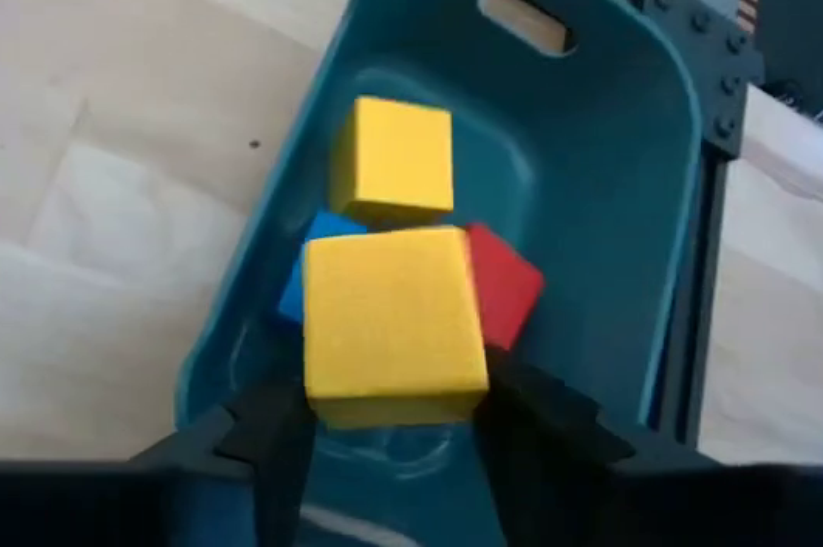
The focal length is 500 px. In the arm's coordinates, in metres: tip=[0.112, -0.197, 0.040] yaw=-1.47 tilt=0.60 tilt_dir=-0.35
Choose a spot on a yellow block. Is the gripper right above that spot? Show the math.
Yellow block: at (395, 362)
Where the gripper would land: (394, 355)
Gap right in the image ≈ -0.008 m
Gap up in the image ≈ -0.002 m
Image right, in the arm's axes = (cos(yaw), sin(yaw)) = (cos(-1.47), sin(-1.47)) = (0.101, -0.995)
Image up, in the arm's axes = (-sin(yaw), cos(yaw)) = (0.995, 0.101)
Move = gap right * image right + gap up * image up = -0.008 * (0.101, -0.995) + (-0.002) * (0.995, 0.101) = (-0.003, 0.008) m
Target = tip + move = (0.112, -0.197) + (-0.003, 0.008) = (0.109, -0.189) m
Length of the move = sqrt((-0.003)^2 + 0.008^2) = 0.009 m
Lined up (within 0.02 m)? 0.009 < 0.02, so yes
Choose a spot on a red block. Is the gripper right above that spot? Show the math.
Red block: at (508, 278)
Where the gripper would land: (394, 355)
Gap right in the image ≈ 0.044 m
Gap up in the image ≈ 0.022 m
Image right, in the arm's axes = (cos(yaw), sin(yaw)) = (cos(-1.47), sin(-1.47)) = (0.101, -0.995)
Image up, in the arm's axes = (-sin(yaw), cos(yaw)) = (0.995, 0.101)
Move = gap right * image right + gap up * image up = 0.044 * (0.101, -0.995) + 0.022 * (0.995, 0.101) = (0.026, -0.042) m
Target = tip + move = (0.112, -0.197) + (0.026, -0.042) = (0.138, -0.239) m
Length of the move = sqrt(0.026^2 + (-0.042)^2) = 0.049 m
Lined up (within 0.02 m)? 0.049 >= 0.02, so no
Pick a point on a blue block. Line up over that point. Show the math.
Blue block: at (330, 224)
Where the gripper would land: (394, 355)
Gap right in the image ≈ -0.010 m
Gap up in the image ≈ 0.033 m
Image right, in the arm's axes = (cos(yaw), sin(yaw)) = (cos(-1.47), sin(-1.47)) = (0.101, -0.995)
Image up, in the arm's axes = (-sin(yaw), cos(yaw)) = (0.995, 0.101)
Move = gap right * image right + gap up * image up = -0.010 * (0.101, -0.995) + 0.033 * (0.995, 0.101) = (0.032, 0.013) m
Target = tip + move = (0.112, -0.197) + (0.032, 0.013) = (0.144, -0.184) m
Length of the move = sqrt(0.032^2 + 0.013^2) = 0.035 m
Lined up before the move (within 0.02 m)? 0.035 >= 0.02, so no
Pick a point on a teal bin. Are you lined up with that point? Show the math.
Teal bin: at (577, 121)
Where the gripper would land: (394, 355)
Gap right in the image ≈ 0.077 m
Gap up in the image ≈ 0.077 m
Image right, in the arm's axes = (cos(yaw), sin(yaw)) = (cos(-1.47), sin(-1.47)) = (0.101, -0.995)
Image up, in the arm's axes = (-sin(yaw), cos(yaw)) = (0.995, 0.101)
Move = gap right * image right + gap up * image up = 0.077 * (0.101, -0.995) + 0.077 * (0.995, 0.101) = (0.084, -0.069) m
Target = tip + move = (0.112, -0.197) + (0.084, -0.069) = (0.196, -0.266) m
Length of the move = sqrt(0.084^2 + (-0.069)^2) = 0.109 m
Lined up (within 0.02 m)? 0.109 >= 0.02, so no
